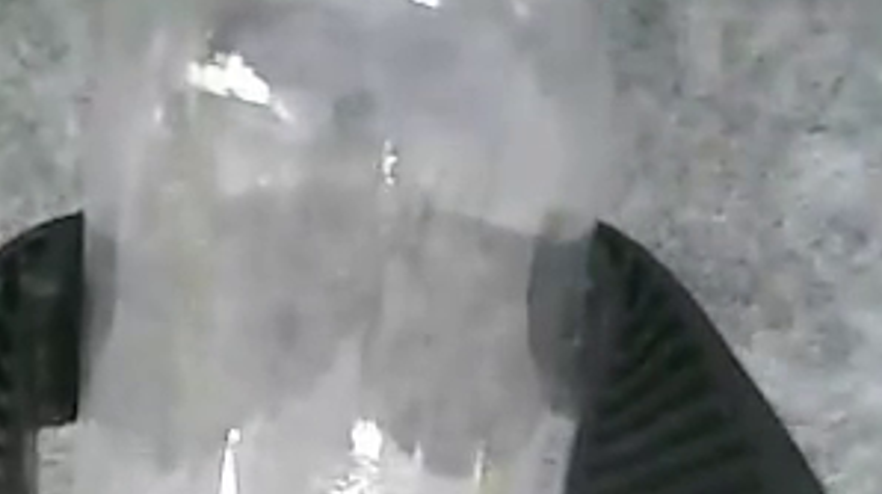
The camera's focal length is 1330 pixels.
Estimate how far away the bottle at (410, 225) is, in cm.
13.0
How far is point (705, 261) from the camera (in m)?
0.138
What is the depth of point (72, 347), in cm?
12.0
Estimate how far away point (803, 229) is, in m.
0.136
